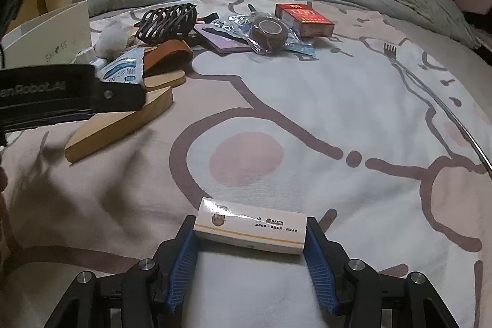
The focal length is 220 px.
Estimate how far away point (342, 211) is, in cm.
11.8
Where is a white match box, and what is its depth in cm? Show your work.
Location: (226, 222)
Opposite edges: (196, 218), (305, 235)
Size in pixels = √((305 − 196)² + (235 − 218)²) = 110 px
Actual size ≈ 5.2 cm
Depth = focal length × actual size ÷ size in pixels = 220 × 5.2 ÷ 110 = 10.4 cm
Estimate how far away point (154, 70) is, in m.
0.197
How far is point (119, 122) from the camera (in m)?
0.140
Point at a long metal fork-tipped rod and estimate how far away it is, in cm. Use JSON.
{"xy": [390, 50], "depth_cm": 28.3}
